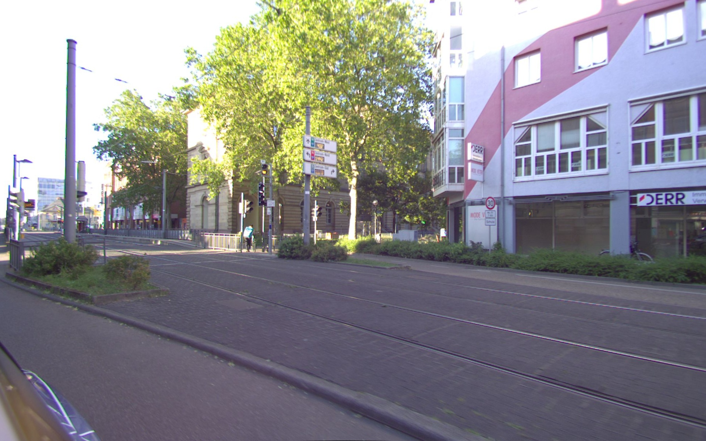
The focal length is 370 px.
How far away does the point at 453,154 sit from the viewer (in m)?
19.4

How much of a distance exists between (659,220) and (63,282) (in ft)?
83.1

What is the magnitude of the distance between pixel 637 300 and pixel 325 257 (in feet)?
31.5

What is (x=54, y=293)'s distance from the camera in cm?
762

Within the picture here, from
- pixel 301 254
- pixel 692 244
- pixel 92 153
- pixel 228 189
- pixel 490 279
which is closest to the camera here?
pixel 490 279

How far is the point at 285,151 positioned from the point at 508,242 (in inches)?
621

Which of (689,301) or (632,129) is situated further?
(632,129)

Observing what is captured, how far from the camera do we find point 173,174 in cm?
5444

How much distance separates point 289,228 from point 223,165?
11.3 m

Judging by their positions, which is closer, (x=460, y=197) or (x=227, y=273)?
(x=227, y=273)

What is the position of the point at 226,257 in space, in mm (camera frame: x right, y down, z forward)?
(-6752, 2077, 20513)

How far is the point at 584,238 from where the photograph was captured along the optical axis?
1836cm

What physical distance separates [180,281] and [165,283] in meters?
0.43

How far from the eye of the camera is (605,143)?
47.6 ft

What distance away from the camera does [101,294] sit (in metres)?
7.44

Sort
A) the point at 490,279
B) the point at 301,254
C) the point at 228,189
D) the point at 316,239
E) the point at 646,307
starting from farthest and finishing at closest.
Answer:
the point at 316,239 > the point at 228,189 > the point at 301,254 > the point at 490,279 > the point at 646,307

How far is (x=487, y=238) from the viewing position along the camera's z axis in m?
17.8

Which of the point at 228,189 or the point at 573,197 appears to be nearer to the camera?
the point at 573,197

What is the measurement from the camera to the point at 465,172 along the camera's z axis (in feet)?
61.6

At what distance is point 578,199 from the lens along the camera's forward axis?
17.7 metres

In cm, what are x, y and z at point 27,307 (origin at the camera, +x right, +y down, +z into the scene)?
(-639, 172, 732)

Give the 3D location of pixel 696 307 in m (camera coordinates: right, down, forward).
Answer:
(7.40, 1.83, 7.78)

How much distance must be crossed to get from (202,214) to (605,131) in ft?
126
